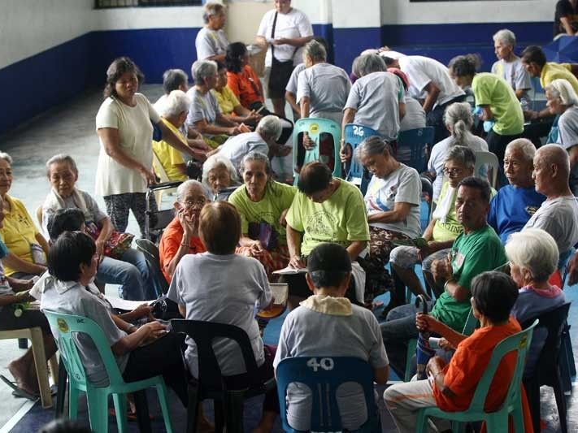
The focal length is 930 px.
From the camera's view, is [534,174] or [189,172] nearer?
[534,174]

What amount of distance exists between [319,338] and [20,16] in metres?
10.1

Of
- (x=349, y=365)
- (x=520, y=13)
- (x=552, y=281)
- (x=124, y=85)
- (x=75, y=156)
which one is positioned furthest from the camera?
(x=520, y=13)

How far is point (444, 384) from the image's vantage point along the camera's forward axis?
3755 millimetres

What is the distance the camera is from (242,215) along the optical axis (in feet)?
18.1

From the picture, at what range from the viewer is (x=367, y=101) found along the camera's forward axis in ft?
25.3

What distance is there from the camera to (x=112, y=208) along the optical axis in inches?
250

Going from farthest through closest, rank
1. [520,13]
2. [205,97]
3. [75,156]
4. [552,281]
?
1. [520,13]
2. [75,156]
3. [205,97]
4. [552,281]

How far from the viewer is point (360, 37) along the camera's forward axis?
45.5 feet

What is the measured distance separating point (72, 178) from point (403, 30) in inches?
373

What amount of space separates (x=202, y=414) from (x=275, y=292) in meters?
0.72

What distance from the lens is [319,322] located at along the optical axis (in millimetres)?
3687

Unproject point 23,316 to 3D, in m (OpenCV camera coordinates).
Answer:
(-1.40, 0.52, 4.89)

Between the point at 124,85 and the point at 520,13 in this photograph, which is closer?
the point at 124,85

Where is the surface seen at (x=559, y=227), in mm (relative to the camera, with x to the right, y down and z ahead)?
(1399, 55, 4803)

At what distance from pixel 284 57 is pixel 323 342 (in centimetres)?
744

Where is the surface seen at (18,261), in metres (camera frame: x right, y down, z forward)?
(-1.53, 0.25, 5.26)

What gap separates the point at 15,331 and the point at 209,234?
1.42m

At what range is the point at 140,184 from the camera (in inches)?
249

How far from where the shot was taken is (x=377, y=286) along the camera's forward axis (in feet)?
18.2

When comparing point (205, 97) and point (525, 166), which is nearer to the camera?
point (525, 166)

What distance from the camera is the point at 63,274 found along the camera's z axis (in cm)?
413

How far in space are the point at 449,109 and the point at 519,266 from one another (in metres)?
2.81
